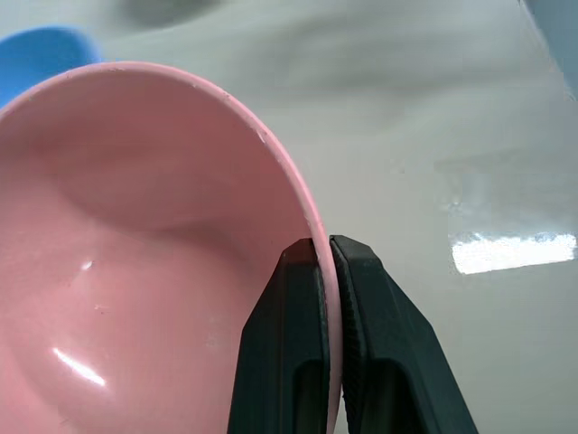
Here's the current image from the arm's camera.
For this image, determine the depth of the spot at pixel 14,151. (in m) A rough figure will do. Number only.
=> 0.11
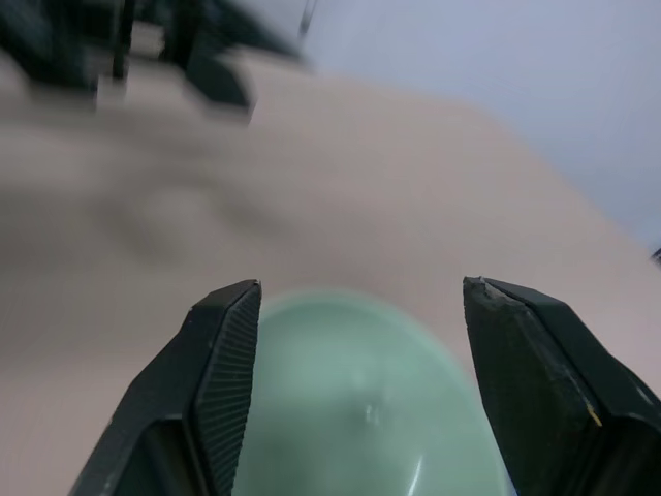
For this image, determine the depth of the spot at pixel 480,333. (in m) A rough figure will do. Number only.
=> 0.09
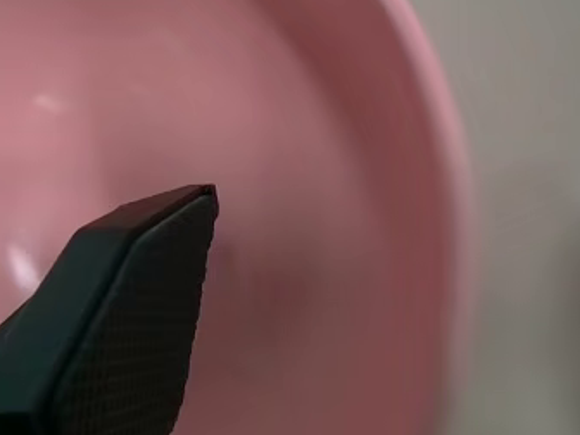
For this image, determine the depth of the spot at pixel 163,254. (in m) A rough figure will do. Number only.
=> 0.08
